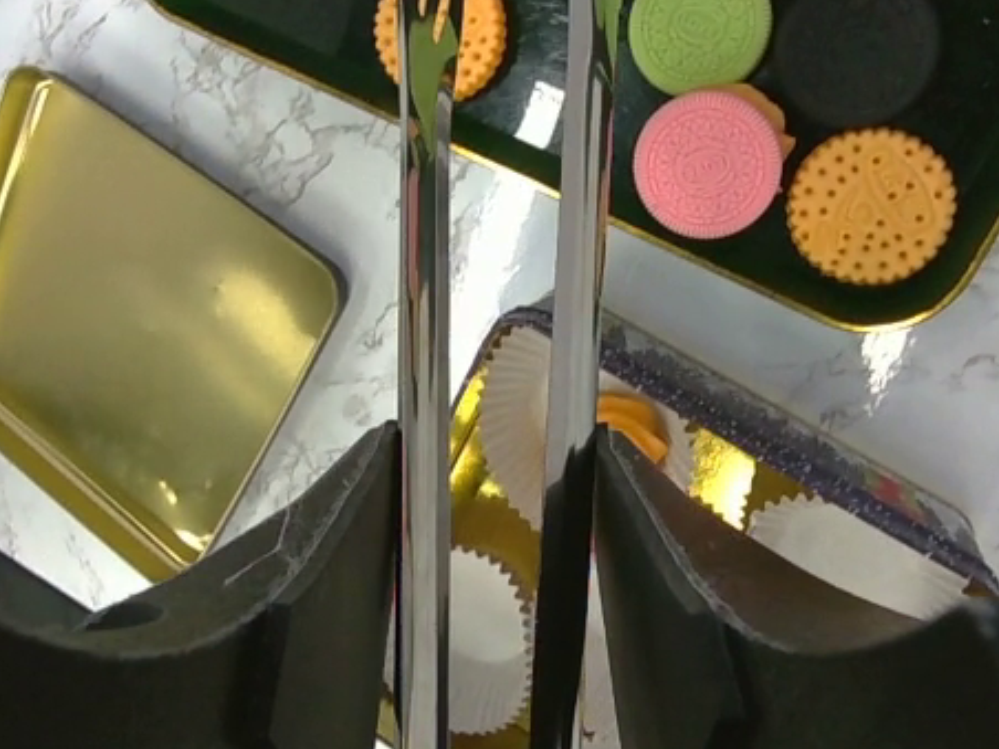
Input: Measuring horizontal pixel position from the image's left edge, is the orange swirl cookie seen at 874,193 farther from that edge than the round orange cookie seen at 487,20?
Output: yes
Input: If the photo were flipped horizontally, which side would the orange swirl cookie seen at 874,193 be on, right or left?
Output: left
